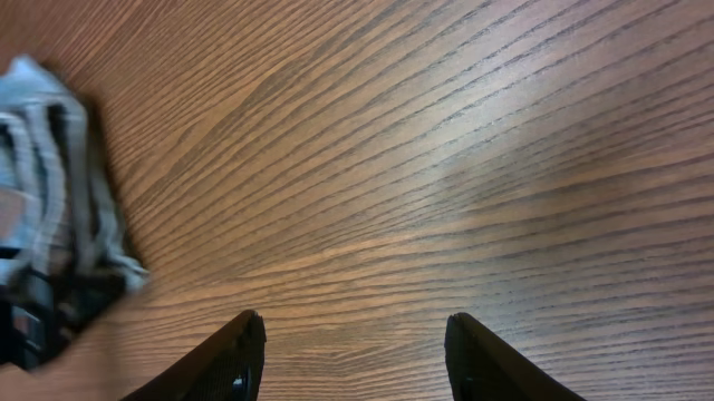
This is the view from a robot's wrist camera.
sensor-to-spot at (280,219) distance (inches): 10
the spot at (503,279) distance from lens (inches): 8
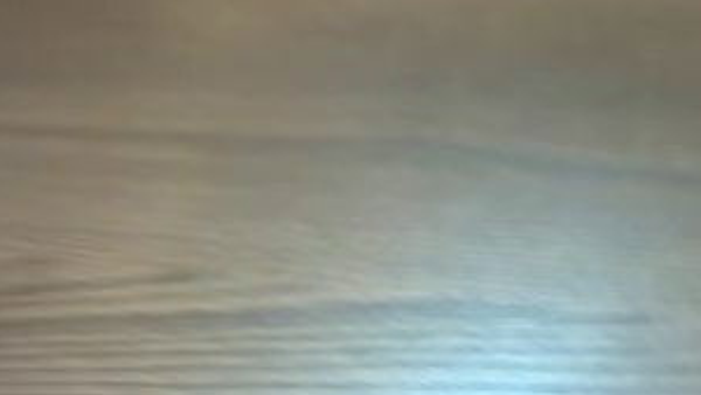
sensor-to-spot at (545,251) distance (inches): 17
the spot at (82,143) distance from lens (inches): 20
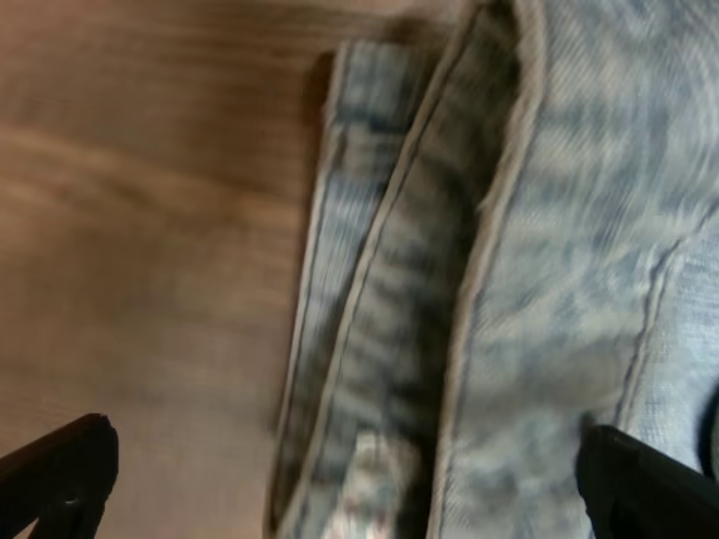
sensor-to-spot at (15,241) distance (inches): 5
the spot at (544,499) distance from lens (inches): 7
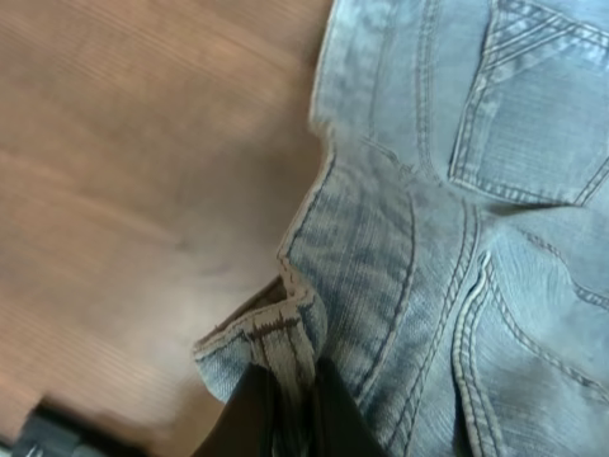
sensor-to-spot at (51,352) distance (inches): 14
the spot at (397,80) distance from lens (inches): 11
